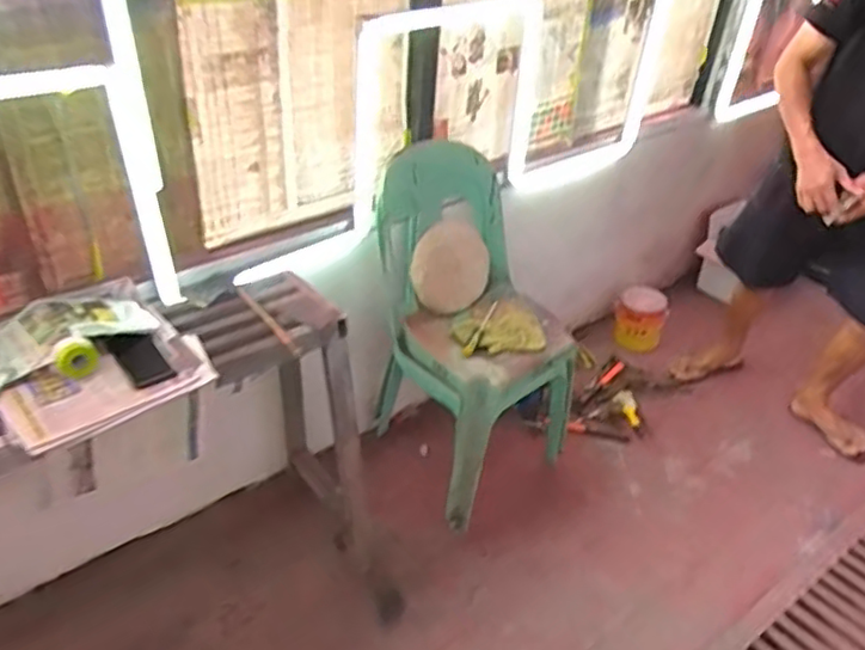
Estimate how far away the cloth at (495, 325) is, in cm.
178.9
